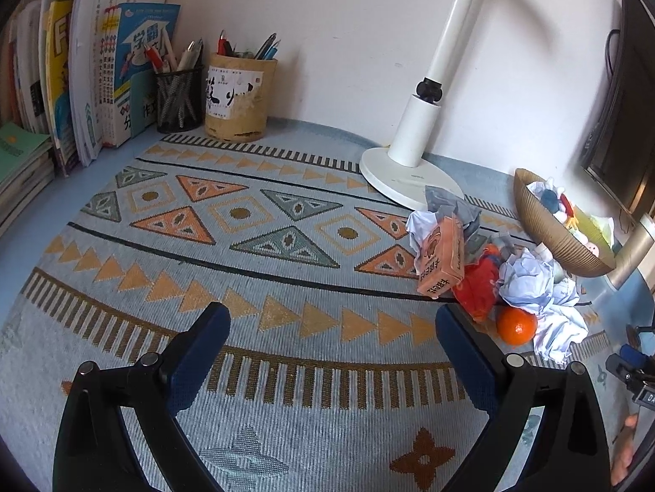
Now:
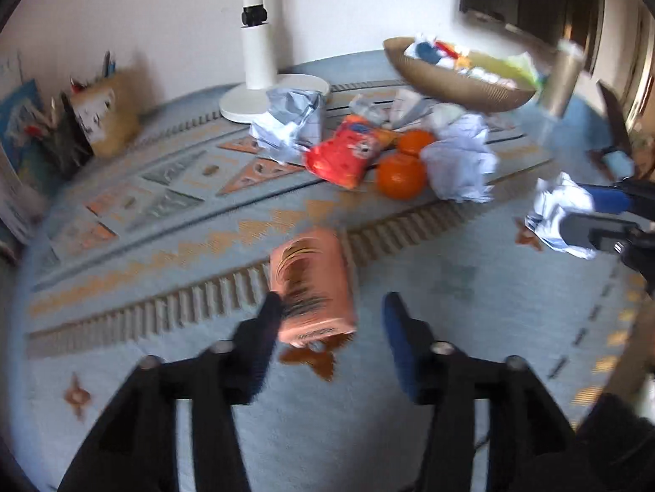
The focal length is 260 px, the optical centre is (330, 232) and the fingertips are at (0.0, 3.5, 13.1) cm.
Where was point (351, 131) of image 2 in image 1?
[492, 264]
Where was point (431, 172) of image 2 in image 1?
[538, 328]
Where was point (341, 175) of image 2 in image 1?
[476, 307]
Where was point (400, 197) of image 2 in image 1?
[513, 344]
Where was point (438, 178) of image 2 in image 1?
[541, 336]
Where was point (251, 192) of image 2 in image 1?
[390, 283]
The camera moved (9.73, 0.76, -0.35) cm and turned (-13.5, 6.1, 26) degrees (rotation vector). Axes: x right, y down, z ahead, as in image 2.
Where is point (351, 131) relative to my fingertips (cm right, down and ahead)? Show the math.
Match in image 1: (492, 264)
Lens distortion: too large to triangulate
Estimated depth ≈ 22.0 cm
Right of the camera ≈ 1.8 cm
Down from the camera ≈ -9.1 cm
From the fingertips = (right, down, depth) - fingertips = (1.8, -9.1, 22.0) - (0.0, 3.5, 13.1) = (1.8, -12.6, 8.9) cm
Would closing now pinch that exact spot? no
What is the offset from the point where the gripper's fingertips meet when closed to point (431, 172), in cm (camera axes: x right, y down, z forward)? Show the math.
Match in image 1: (538, 328)
Lens distortion: too large to triangulate
Estimated depth ≈ 18.6 cm
Right of the camera ≈ 7.8 cm
Down from the camera ≈ -4.7 cm
From the fingertips = (right, down, depth) - fingertips = (7.8, -4.7, 18.6) - (0.0, 3.5, 13.1) = (7.8, -8.2, 5.5) cm
Would closing now pinch that exact spot? no
